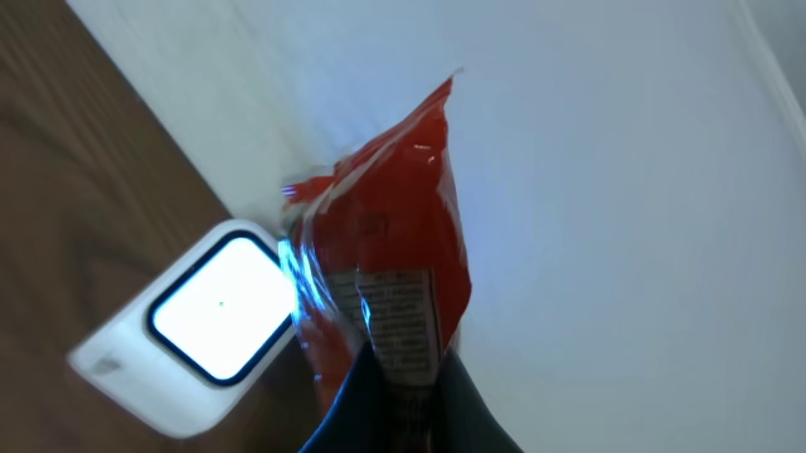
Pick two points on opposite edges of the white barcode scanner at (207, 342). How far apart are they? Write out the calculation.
Real span ~ 8.5 cm
Edges: (154, 281), (247, 388)
Span in the image = sqrt((247 - 154)**2 + (388 - 281)**2) = 142 px
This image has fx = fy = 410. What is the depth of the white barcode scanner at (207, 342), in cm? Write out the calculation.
Distance = focal length * real span / span in the image = 410 * 8.5 / 142 = 24.5 cm
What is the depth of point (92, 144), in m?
0.304
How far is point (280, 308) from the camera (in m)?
0.270
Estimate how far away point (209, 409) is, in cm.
24.2
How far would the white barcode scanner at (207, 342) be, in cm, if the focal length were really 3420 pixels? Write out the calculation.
Distance = focal length * real span / span in the image = 3420 * 8.5 / 142 = 204.7 cm
